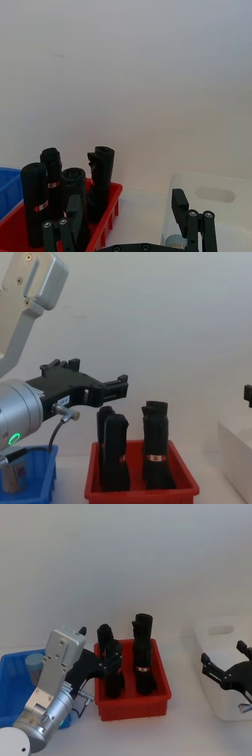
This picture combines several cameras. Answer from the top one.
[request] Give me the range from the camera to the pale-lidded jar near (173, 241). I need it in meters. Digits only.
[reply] 0.394
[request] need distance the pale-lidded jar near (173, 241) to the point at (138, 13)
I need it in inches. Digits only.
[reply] 18.2
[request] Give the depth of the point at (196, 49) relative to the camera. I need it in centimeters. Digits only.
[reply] 47.0
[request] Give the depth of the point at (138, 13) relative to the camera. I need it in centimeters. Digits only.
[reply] 48.0
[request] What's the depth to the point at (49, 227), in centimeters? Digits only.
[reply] 13.7
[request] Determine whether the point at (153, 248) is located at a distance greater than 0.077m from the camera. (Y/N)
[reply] Y
